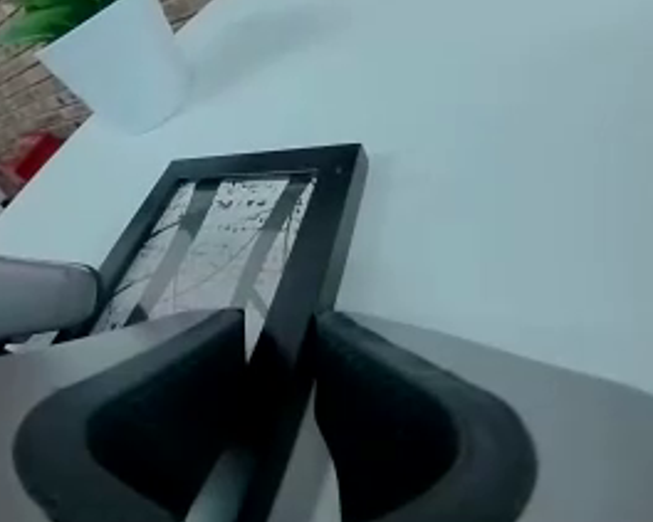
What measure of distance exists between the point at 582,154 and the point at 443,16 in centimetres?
14.7

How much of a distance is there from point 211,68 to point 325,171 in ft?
0.744

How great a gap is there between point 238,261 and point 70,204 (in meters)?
0.190

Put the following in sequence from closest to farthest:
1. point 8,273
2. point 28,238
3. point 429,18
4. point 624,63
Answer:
point 8,273 < point 624,63 < point 429,18 < point 28,238

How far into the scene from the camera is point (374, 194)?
15.1 cm

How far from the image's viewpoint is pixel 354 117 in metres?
0.182

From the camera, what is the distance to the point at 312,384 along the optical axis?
12.4 cm

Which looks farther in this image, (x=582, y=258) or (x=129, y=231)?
(x=129, y=231)

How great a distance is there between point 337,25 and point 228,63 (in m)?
0.102

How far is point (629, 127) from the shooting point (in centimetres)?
11.9

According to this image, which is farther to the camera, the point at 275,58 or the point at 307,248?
the point at 275,58

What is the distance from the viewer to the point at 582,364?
0.310ft

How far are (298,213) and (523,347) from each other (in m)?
0.084

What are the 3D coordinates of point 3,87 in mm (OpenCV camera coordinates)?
(-1268, -588, 1044)

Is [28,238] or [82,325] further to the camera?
[28,238]

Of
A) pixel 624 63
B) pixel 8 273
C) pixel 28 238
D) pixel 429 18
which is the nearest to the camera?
pixel 8 273

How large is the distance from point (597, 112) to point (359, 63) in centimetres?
13.8

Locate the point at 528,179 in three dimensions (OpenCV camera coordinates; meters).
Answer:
(0.073, -0.026, 0.128)

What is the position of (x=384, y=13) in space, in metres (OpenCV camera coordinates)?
(0.048, -0.178, 0.236)

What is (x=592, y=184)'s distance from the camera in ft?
0.382

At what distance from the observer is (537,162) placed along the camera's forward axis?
13.0 cm

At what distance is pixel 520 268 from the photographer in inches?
4.50

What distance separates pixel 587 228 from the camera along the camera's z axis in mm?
111
